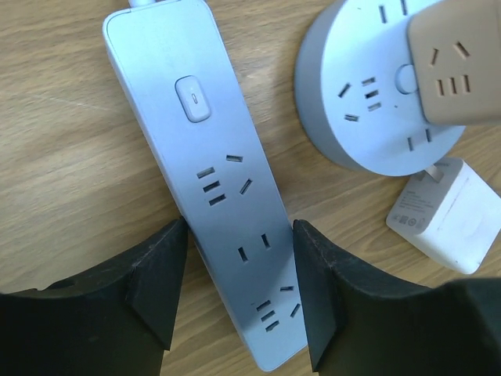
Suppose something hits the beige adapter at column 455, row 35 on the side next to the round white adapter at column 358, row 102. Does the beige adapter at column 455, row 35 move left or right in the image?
right

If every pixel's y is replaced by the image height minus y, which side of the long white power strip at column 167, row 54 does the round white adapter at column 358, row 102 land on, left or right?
right

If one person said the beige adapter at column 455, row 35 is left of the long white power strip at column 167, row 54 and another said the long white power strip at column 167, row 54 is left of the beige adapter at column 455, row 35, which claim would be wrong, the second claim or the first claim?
the first claim

